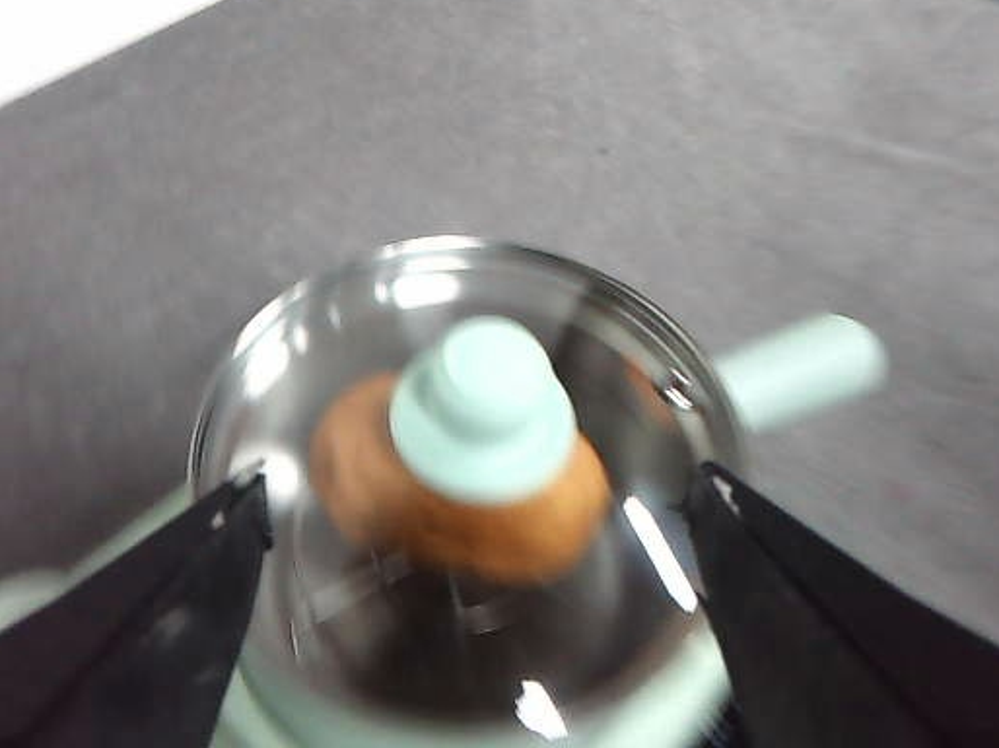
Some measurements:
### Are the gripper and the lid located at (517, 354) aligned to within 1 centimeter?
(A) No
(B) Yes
A

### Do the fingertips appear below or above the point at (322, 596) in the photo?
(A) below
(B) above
B

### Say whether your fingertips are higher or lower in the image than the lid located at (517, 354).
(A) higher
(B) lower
B

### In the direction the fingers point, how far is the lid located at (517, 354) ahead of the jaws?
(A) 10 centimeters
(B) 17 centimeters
A

